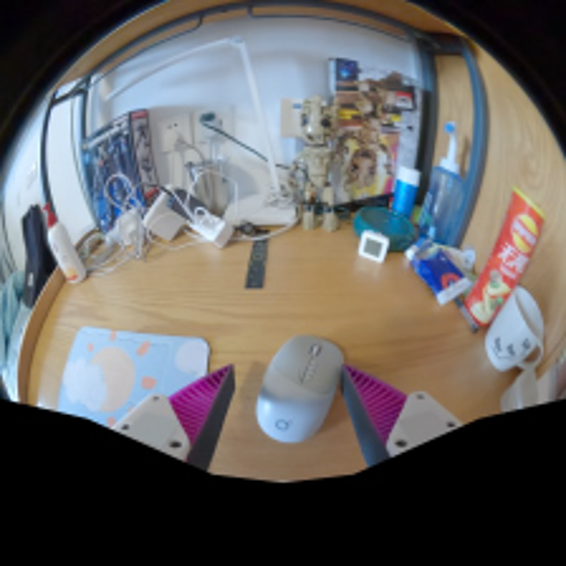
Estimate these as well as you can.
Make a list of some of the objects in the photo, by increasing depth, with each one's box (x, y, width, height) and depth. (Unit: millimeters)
- white power strip: [111, 394, 79, 66], 69 mm
- white computer mouse: [255, 336, 89, 106], 170 mm
- blue toothpaste tube: [407, 240, 66, 66], 307 mm
- small white digital clock: [359, 230, 30, 33], 327 mm
- white power strip: [187, 212, 45, 36], 348 mm
- teal bowl: [354, 207, 63, 46], 360 mm
- robot figurine: [288, 96, 48, 111], 366 mm
- white desk lamp: [106, 35, 190, 190], 422 mm

